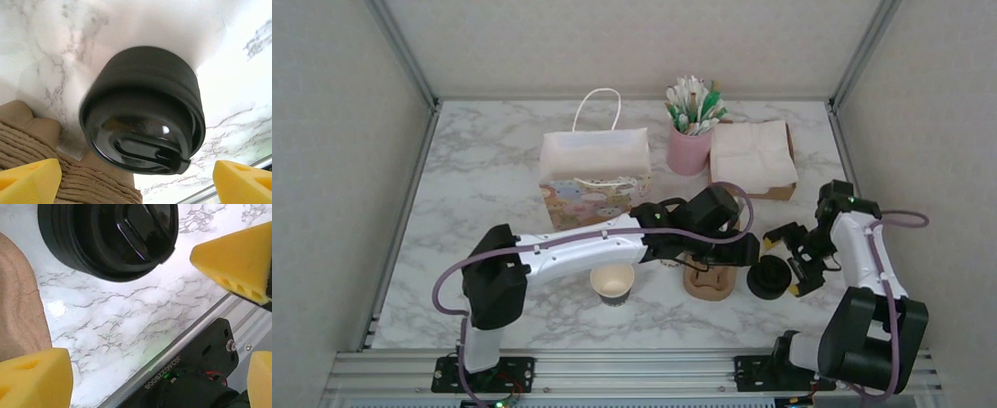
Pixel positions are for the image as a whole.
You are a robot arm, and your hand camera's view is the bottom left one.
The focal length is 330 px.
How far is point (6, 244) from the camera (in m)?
0.143
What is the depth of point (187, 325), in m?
0.342
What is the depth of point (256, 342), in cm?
42.9
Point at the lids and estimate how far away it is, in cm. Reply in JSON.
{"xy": [109, 215], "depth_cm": 19.7}
